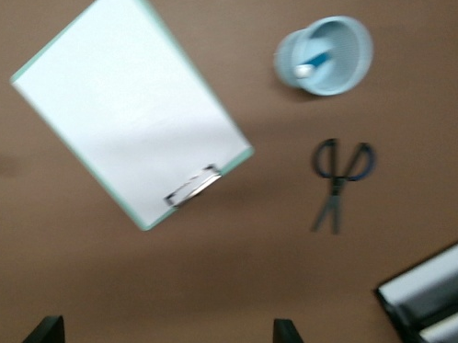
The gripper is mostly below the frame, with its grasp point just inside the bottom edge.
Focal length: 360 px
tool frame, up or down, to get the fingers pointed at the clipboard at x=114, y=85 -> Up
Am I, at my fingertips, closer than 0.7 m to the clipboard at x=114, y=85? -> Yep
